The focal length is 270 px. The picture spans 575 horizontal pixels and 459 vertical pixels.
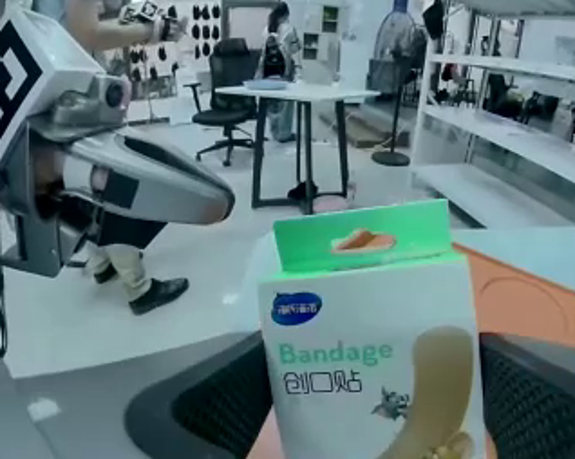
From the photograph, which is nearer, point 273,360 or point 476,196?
point 273,360

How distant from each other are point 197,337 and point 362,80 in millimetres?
4399

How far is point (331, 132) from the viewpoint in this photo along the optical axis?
11.004 ft

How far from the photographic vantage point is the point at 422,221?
8.1 centimetres

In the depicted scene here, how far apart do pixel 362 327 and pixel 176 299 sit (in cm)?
143.8

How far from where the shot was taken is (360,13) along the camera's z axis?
3.633 meters

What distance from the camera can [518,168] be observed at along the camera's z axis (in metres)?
1.560

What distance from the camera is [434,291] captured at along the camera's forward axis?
2.73 inches

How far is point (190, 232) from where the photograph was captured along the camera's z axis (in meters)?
1.774

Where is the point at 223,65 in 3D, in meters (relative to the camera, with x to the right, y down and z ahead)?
(-0.715, -1.586, 2.522)

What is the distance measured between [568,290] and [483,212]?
1.436 meters

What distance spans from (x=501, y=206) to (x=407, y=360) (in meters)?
1.793

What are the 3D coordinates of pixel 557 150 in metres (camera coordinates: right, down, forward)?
(1.269, -0.360, 0.856)

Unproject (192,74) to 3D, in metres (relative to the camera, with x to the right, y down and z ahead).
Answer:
(-1.577, -2.304, 3.941)

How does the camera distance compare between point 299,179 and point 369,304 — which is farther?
point 299,179

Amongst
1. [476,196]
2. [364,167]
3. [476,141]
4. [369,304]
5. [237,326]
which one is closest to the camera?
[369,304]

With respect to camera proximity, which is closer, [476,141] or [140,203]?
[140,203]

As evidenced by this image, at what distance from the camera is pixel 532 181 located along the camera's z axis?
4.484ft

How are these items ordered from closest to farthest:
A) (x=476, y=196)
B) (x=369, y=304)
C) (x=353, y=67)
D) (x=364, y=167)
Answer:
1. (x=369, y=304)
2. (x=476, y=196)
3. (x=364, y=167)
4. (x=353, y=67)

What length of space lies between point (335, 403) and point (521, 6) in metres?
2.103

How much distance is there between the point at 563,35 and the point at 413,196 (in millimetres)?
6983

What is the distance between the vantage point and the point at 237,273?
4.783ft

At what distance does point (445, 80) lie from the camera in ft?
14.758
